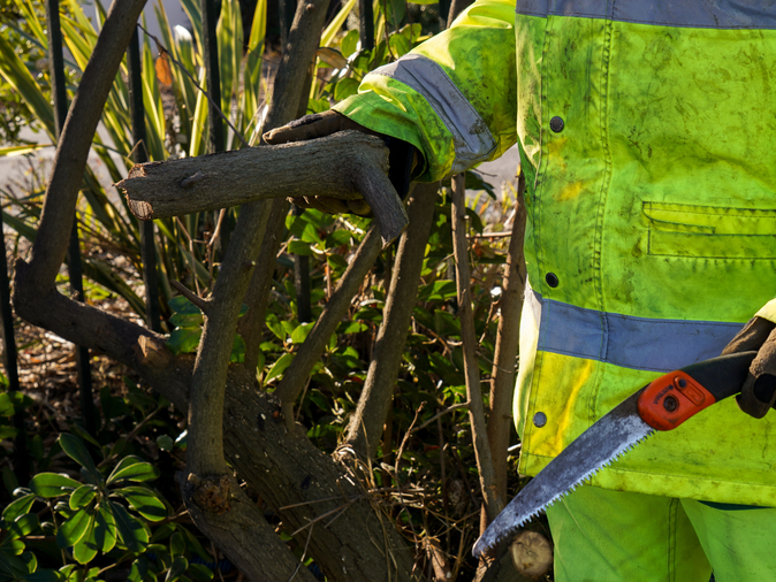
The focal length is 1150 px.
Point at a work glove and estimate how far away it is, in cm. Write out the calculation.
Location: (334, 125)
Edge pixels: (269, 130), (409, 183)
Size in the image = sqrt((409 - 269)**2 + (183 - 130)**2) = 150 px
Physical size ~ 17.5 cm
Distance from the camera = focal length * physical size / size in the image = 1150 * 17.5 / 150 = 134.2 cm
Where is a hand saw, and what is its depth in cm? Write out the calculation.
Location: (622, 435)
Edge pixels: (472, 550), (753, 352)
Size in the image = sqrt((753 - 472)**2 + (550 - 352)**2) = 344 px
Physical size ~ 34.7 cm
Distance from the camera = focal length * physical size / size in the image = 1150 * 34.7 / 344 = 116.0 cm
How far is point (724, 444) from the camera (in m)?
1.272
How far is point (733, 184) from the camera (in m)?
1.235
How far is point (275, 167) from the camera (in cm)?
123.5
